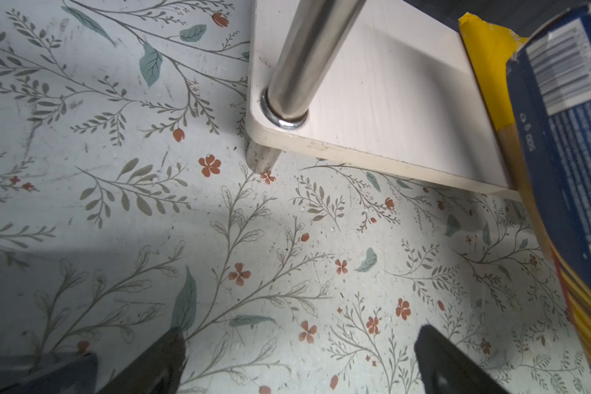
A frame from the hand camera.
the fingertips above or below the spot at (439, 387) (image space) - above
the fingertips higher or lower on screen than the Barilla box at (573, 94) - lower
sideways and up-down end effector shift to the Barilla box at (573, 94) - right by 6.2 inches and up by 3.1 inches
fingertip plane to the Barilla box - 3.4 inches
